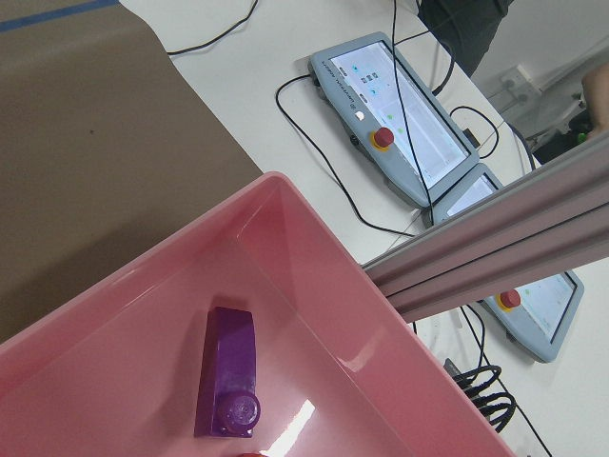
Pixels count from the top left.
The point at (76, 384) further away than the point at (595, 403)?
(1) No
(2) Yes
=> 1
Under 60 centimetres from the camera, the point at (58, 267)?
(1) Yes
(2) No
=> 1
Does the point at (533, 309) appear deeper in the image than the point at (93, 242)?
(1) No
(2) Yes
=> 2
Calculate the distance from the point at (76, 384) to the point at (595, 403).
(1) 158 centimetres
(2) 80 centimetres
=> 2
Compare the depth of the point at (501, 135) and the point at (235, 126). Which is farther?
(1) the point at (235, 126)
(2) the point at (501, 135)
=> 2
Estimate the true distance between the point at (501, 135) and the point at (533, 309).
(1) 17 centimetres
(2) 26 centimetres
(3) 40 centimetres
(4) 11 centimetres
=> 3
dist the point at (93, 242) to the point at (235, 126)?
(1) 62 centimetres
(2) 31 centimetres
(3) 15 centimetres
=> 2
